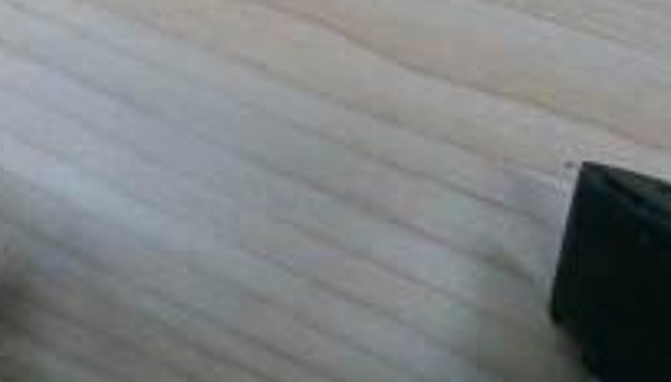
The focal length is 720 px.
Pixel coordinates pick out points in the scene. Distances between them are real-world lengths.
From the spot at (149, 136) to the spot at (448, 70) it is 4.9 centimetres.
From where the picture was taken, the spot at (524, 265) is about 10.9 centimetres away.
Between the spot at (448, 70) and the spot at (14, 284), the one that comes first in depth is the spot at (14, 284).
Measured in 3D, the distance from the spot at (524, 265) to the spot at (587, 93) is 3.2 centimetres.
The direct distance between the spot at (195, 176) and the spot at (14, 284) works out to 3.1 centimetres.
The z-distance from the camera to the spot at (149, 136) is 10.7 centimetres.
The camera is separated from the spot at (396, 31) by 12.2 centimetres.
